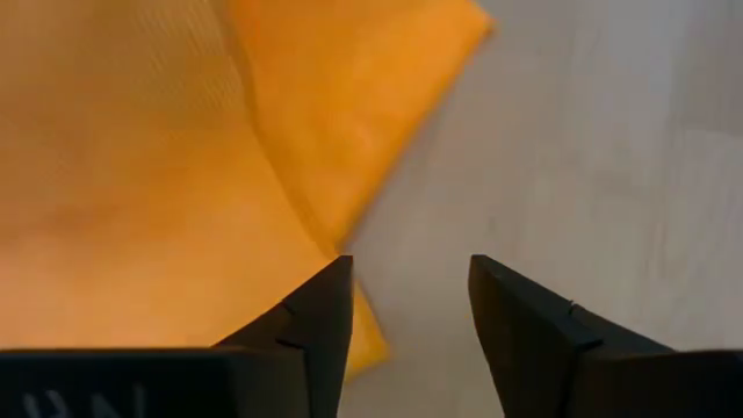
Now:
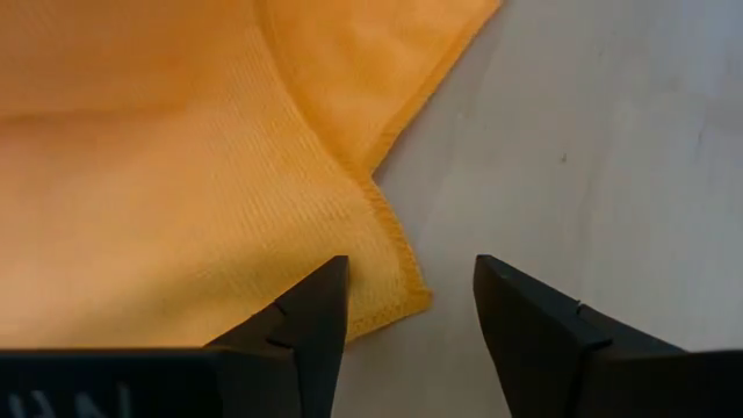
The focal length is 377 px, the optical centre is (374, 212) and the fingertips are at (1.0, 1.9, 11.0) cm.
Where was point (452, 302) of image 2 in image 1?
[407, 351]
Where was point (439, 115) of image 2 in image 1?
[397, 188]
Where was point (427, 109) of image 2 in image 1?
[387, 184]
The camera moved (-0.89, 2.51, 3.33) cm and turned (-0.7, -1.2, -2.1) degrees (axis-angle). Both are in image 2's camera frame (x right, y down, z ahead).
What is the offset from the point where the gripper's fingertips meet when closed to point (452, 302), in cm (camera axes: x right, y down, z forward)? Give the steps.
Match in image 1: (407, 351)
Lens distortion: small
Without the rotation = (407, 351) rotated by (0.7, 1.2, 2.1) degrees = (410, 347)
Shift in y = 347 - 302 = 45 px
Pixels from centre = 347 - 212 = 135 px
Depth = (focal length · move down - pixels from centre · move ahead) / shift = (377 · 2.51 - 135 · 3.33) / 45 = (946.27 - 449.55) / 45 = 496.72 / 45 = 11.0 cm
Right of the camera = (x - centre x) · depth / focal length = (452 - 374) · 11.0 / 377 = 2.3 cm
Down from the camera = (y - centre y) · depth / focal length = (302 - 212) · 11.0 / 377 = 2.6 cm
From the fingertips = (right, down, depth) - fingertips = (2.3, 2.6, 11.0) - (1.0, 1.9, 11.0) = (1.3, 0.7, 0.0) cm
If I closed now, would that point be between the fingertips? yes
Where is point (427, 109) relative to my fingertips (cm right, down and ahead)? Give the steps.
Match in image 1: (387, 184)
Lens distortion: small
Without the rotation = (387, 184) rotated by (0.7, 1.2, 2.1) degrees = (396, 180)
Shift in y = 180 - 109 = 71 px
Pixels from centre = 180 - 212 = -32 px
Depth = (focal length · move down - pixels from centre · move ahead) / shift = (377 · 2.51 - (-32) · 3.33) / 71 = (946.27 - (-106.56)) / 71 = 1052.83 / 71 = 14.8 cm
Right of the camera = (x - centre x) · depth / focal length = (427 - 374) · 14.8 / 377 = 2.1 cm
Down from the camera = (y - centre y) · depth / focal length = (109 - 212) · 14.8 / 377 = -4.0 cm
From the fingertips = (right, down, depth) - fingertips = (2.1, -4.0, 14.8) - (1.0, 1.9, 11.0) = (1.1, -5.9, 3.8) cm
If I closed now, would that point be between the fingertips? no
